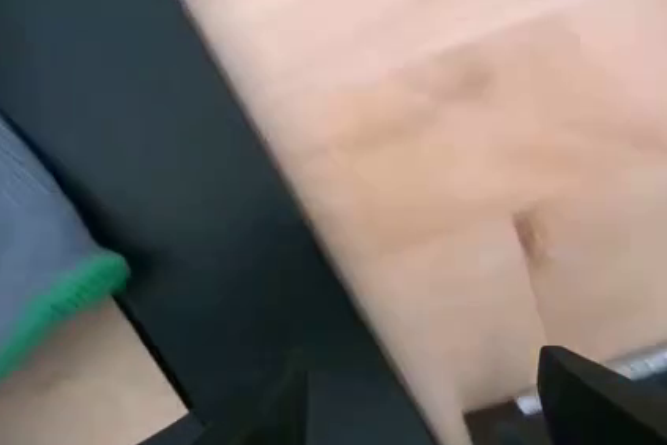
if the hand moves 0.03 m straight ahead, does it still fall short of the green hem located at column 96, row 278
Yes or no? no
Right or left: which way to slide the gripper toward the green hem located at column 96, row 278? left
